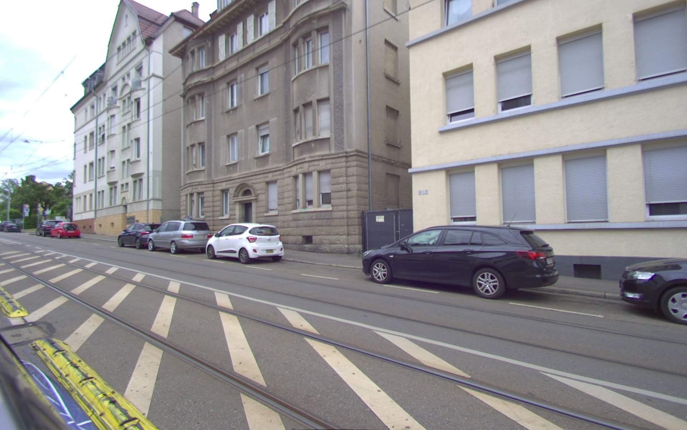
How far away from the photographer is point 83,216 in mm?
39676

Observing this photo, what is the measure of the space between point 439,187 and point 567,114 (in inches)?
161

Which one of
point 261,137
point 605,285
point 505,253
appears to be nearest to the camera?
point 505,253

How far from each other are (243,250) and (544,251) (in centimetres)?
971

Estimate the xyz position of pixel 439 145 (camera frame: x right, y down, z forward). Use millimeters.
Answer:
(3442, -2252, 12163)

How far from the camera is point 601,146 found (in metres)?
9.44

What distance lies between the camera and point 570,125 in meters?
9.72

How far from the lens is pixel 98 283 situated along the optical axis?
8308 millimetres

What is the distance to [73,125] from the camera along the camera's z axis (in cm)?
4372

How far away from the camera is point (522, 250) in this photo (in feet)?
22.4

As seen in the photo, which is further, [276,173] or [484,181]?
[276,173]

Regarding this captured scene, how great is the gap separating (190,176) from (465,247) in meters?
20.8

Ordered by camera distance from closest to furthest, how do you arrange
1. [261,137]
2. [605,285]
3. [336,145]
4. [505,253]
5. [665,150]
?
1. [505,253]
2. [605,285]
3. [665,150]
4. [336,145]
5. [261,137]

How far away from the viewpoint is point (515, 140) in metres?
10.6

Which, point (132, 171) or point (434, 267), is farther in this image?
point (132, 171)

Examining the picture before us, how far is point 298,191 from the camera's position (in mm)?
16755

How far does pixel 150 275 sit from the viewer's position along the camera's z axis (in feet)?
31.5

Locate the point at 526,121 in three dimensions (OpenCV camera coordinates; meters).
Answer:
(5.49, -2.62, 10.43)

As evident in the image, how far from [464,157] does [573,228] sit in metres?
3.64

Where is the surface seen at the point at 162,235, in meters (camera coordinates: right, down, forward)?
(-8.65, 1.05, 17.54)

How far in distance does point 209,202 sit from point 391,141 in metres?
12.3

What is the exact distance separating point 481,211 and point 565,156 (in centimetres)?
267

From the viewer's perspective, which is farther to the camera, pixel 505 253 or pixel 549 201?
pixel 549 201
